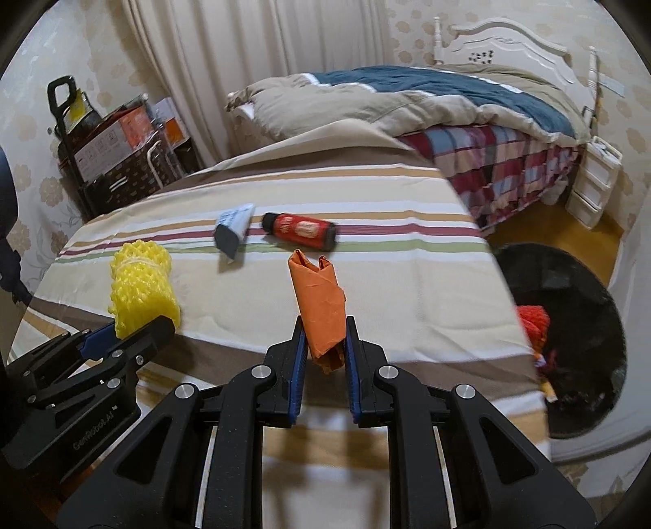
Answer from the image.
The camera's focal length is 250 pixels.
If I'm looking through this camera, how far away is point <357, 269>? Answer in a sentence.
Point <357, 269> has a depth from the camera of 7.4 inches.
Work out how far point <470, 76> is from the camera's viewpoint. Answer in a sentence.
From the lens, point <470, 76> is about 44.3 inches away.
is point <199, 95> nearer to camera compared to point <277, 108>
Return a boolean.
false
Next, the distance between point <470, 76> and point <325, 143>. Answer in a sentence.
The direct distance between point <470, 76> and point <325, 143> works out to 65.6 inches.
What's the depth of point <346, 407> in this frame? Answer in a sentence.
The distance between the lens and point <346, 407> is 4.8 inches.
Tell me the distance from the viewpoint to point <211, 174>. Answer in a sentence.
In camera coordinates, point <211, 174> has a depth of 14.1 inches.
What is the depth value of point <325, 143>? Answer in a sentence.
From where the picture was taken, point <325, 143> is about 12.2 inches away.
